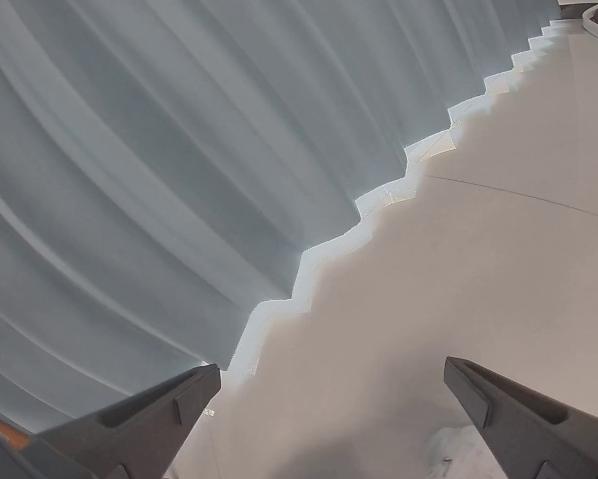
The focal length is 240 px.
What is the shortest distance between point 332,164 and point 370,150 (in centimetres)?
9.8

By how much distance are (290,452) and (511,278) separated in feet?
1.462

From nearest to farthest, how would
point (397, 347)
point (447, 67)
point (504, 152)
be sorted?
point (397, 347) → point (504, 152) → point (447, 67)

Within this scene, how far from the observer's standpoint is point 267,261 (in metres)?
0.514

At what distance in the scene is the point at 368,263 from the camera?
1.609ft

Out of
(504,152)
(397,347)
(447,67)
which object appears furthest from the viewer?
(447,67)

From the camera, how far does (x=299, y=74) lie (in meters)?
0.422

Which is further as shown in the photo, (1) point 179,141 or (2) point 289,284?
(2) point 289,284

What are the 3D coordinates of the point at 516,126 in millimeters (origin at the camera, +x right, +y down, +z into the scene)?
(521, -288, 426)

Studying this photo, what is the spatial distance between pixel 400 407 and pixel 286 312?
34.3 centimetres

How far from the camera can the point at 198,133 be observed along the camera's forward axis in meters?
0.435

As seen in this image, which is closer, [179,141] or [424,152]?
[179,141]

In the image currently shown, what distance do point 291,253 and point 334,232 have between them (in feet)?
0.369

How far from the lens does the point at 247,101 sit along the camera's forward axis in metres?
0.384

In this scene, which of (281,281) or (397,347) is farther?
(281,281)

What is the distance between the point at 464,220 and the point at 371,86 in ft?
1.139

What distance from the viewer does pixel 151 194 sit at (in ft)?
1.304

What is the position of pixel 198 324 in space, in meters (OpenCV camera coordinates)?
(-0.219, 0.178, 0.496)

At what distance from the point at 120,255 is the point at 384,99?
0.644 meters

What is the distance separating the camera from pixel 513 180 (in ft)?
1.171

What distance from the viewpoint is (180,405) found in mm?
66

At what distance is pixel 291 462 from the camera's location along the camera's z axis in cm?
30.8

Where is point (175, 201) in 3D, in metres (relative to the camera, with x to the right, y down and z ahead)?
(-0.208, -0.064, 0.393)
